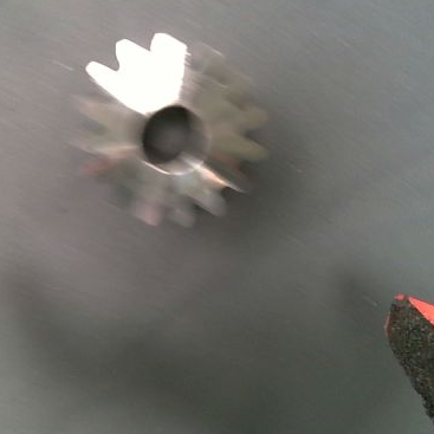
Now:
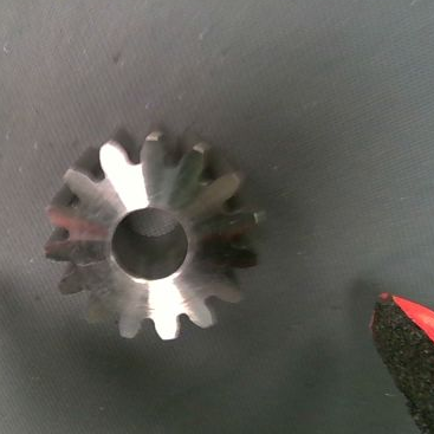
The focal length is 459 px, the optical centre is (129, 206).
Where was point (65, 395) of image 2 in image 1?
[87, 305]
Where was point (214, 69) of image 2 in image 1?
[229, 1]
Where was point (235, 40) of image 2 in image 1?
out of view
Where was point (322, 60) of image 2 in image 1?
out of view
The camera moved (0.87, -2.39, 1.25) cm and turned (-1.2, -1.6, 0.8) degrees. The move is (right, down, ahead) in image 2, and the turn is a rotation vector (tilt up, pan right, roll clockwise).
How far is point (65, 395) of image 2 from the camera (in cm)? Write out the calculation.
In image 1: (87, 305)
Lens distortion: small
With the camera's turn undone = (87, 305) rotated by (1.2, 1.6, -0.8) degrees = (101, 295)
Parallax in y = 295 - 395 = -100 px
Pixels from centre = 295 - 206 = 89 px
Depth = (focal length × move down - pixels from centre × move ahead) / parallax = (459 × (-2.39) - 89 × 1.25) / (-100) = (-1097.01 - 111.25) / (-100) = -1208.26 / (-100) = 12.1 cm
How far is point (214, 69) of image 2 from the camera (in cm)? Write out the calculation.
In image 1: (229, 1)
Lens distortion: small
With the camera's turn undone = (229, 1) rotated by (1.2, 1.6, -0.8) degrees = (241, -14)
Parallax in y = -14 - 69 = -83 px
Pixels from centre = -14 - 206 = -220 px
Depth = (focal length × move down - pixels from centre × move ahead) / parallax = (459 × (-2.39) - (-220) × 1.25) / (-83) = (-1097.01 - (-275)) / (-83) = -822.01 / (-83) = 9.9 cm
